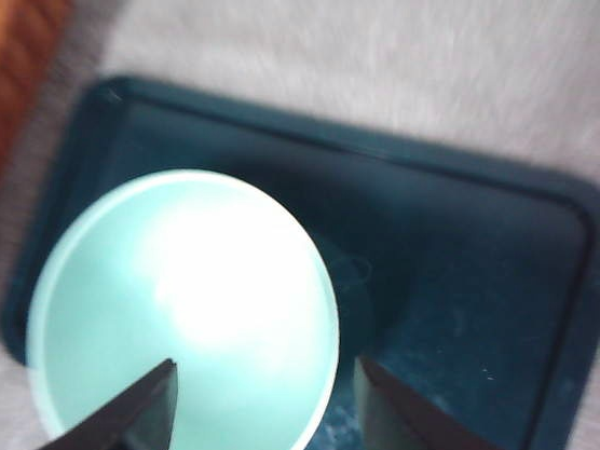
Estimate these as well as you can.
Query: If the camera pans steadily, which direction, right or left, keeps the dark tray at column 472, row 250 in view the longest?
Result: right
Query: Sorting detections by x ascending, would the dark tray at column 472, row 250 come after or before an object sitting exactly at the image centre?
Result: after
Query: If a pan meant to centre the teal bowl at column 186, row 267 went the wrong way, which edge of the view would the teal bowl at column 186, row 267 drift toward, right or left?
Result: left
